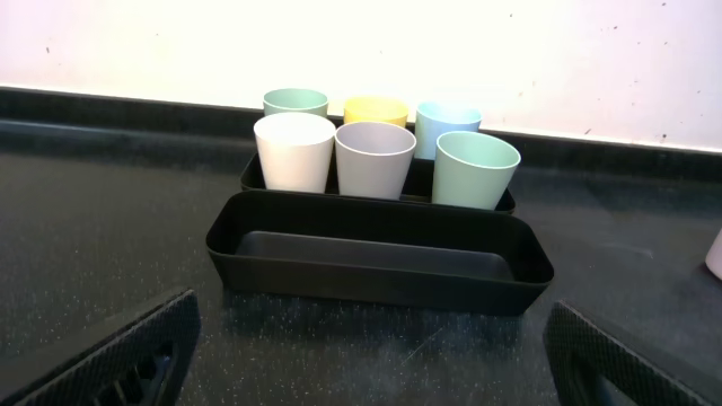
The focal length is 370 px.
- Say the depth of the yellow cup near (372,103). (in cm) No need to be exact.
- 43 centimeters.
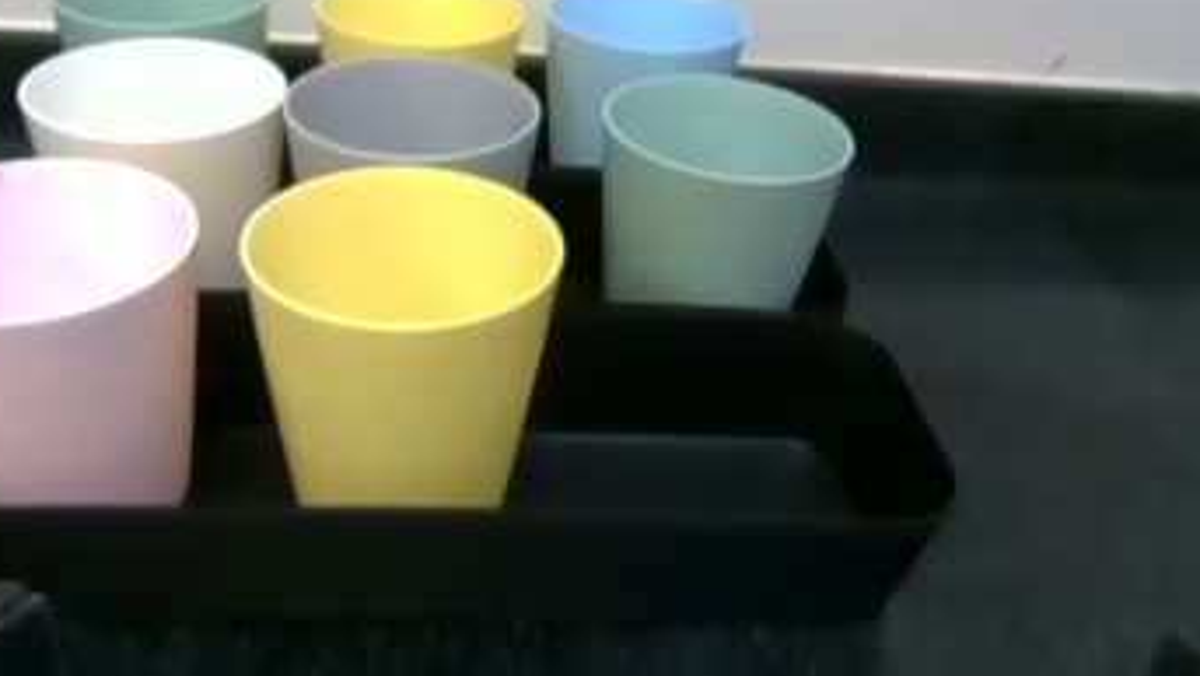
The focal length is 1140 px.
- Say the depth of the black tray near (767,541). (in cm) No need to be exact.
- 27 centimeters.
